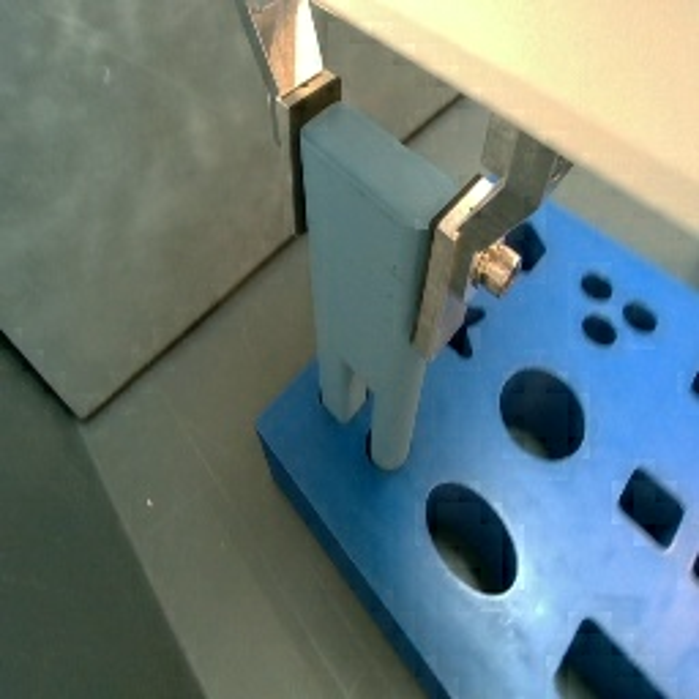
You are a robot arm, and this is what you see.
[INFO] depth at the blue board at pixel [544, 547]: 195 millimeters
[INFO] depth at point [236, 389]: 308 millimeters
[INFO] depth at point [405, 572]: 194 millimeters
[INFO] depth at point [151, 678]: 199 millimeters
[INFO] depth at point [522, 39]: 68 millimeters
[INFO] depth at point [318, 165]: 132 millimeters
